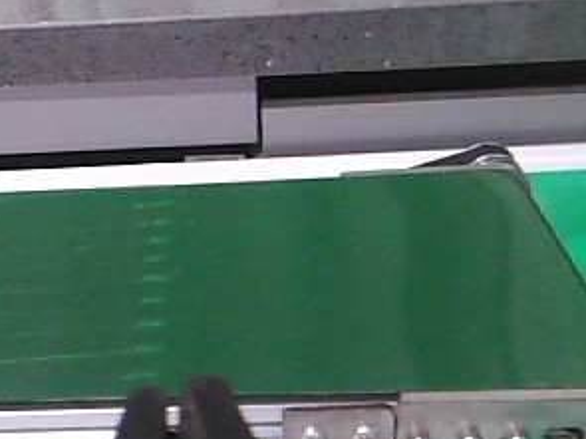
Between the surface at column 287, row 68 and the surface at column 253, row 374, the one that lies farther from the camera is the surface at column 287, row 68.
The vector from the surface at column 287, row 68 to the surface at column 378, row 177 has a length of seventeen centimetres.
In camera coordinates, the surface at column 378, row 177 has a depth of forty-three centimetres.
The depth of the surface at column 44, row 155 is sixty centimetres.
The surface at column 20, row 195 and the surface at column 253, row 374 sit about sixteen centimetres from each other.
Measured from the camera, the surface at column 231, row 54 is fifty-seven centimetres away.
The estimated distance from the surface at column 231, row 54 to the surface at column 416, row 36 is eleven centimetres.
